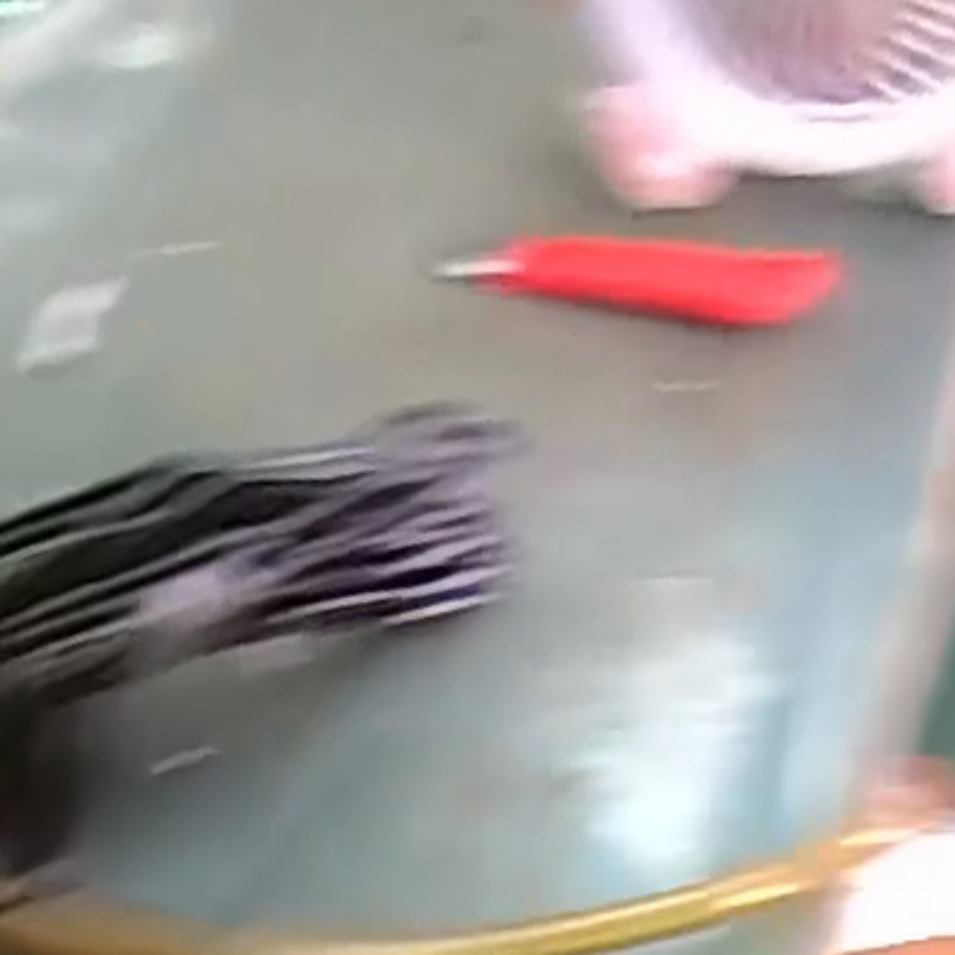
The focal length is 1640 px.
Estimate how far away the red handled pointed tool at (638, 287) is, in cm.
68.6
